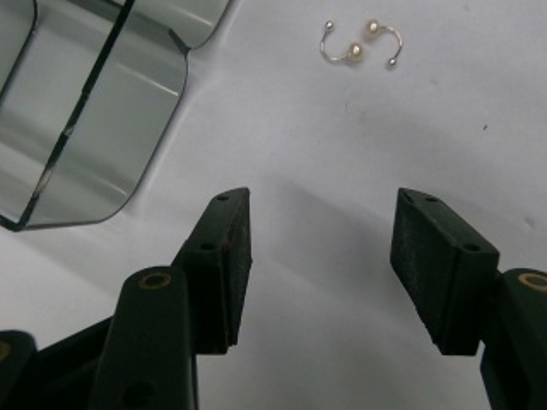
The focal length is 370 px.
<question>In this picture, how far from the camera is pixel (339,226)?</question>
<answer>Maybe 12.3 cm.</answer>
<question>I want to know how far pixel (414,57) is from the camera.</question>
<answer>Depth: 12.0 cm.</answer>
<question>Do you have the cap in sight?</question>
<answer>No.</answer>
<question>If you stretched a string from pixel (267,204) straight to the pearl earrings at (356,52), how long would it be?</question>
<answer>I'd say 5.8 cm.</answer>
